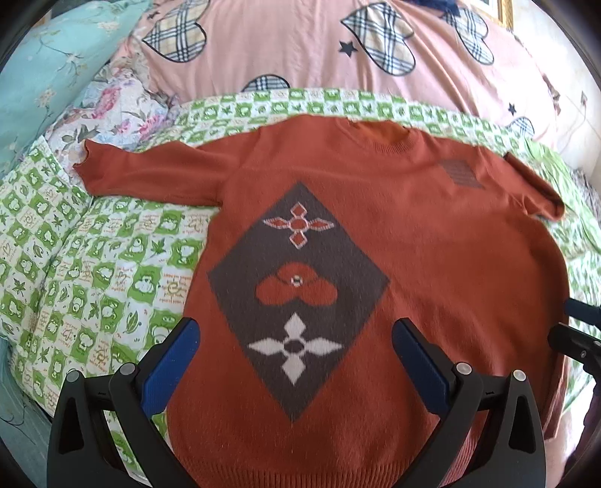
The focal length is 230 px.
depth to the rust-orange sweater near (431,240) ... 22.9 cm.
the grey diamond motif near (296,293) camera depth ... 20.2 cm.
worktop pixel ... Not in the image.
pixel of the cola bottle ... Not in this picture.
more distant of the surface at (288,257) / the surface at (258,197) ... The surface at (258,197).
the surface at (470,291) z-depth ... 18.1 cm.
